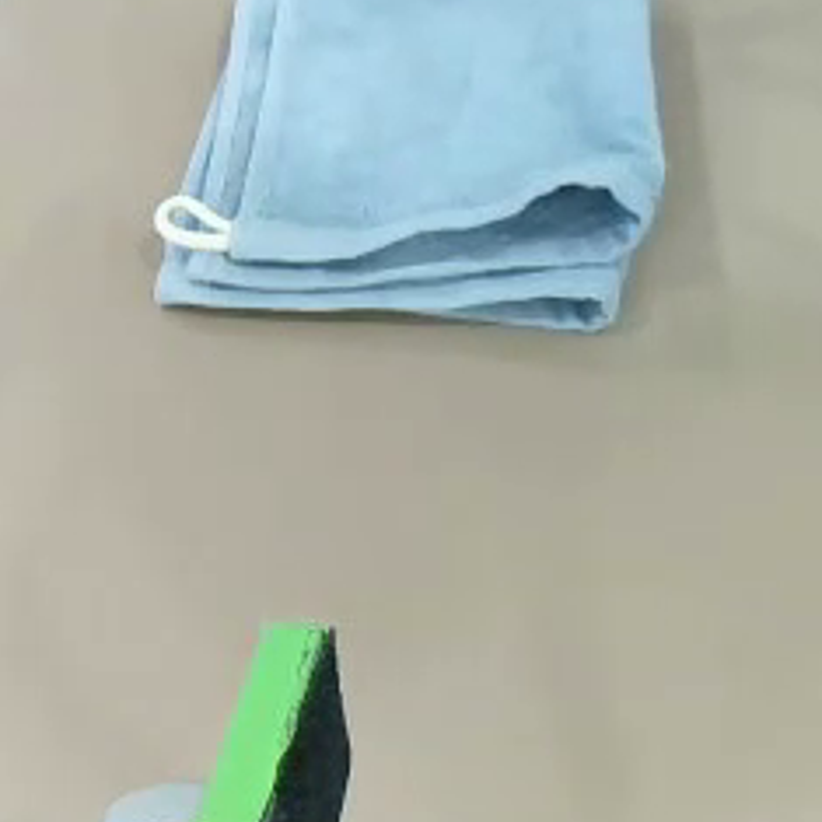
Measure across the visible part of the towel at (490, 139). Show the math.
Physical size: about 18.9 cm
Opposite edges: (202, 122), (660, 149)
Size in the image = sqrt((660 - 202)^2 + (149 - 122)^2) = 459 px
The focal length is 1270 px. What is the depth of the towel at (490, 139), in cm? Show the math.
Distance = focal length * physical size / size in the image = 1270 * 18.9 / 459 = 52.3 cm
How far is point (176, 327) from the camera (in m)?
0.455
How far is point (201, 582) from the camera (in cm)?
40.3
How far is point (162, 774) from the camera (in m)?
0.367
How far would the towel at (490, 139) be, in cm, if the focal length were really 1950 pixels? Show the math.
Distance = focal length * physical size / size in the image = 1950 * 18.9 / 459 = 80.3 cm
